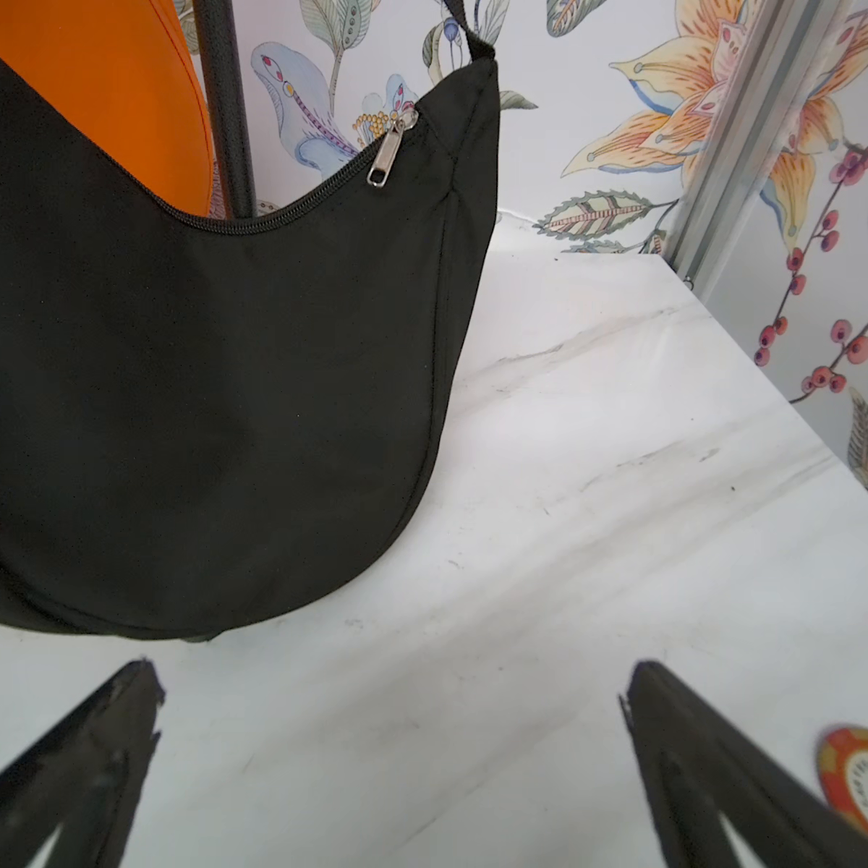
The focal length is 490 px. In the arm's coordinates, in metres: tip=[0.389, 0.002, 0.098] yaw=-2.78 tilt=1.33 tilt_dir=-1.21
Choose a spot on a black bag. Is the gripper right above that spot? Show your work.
Black bag: at (85, 408)
Going straight down, the gripper lands at: (384, 816)
Offset right in the image ≈ -0.086 m
Offset up in the image ≈ 0.064 m
Image right, in the arm's axes = (cos(yaw), sin(yaw)) = (cos(-2.78), sin(-2.78)) = (-0.935, -0.354)
Image up, in the arm's axes = (-sin(yaw), cos(yaw)) = (0.354, -0.935)
Move = offset right · image right + offset up · image up = -0.086 · (-0.935, -0.354) + 0.064 · (0.354, -0.935) = (0.103, -0.029) m
New position = tip + move = (0.389, 0.002) + (0.103, -0.029) = (0.492, -0.027) m
Length of the move = √(0.103² + (-0.029)²) = 0.107 m
Lined up (within 0.02 m)? 0.107 ≥ 0.02, so no
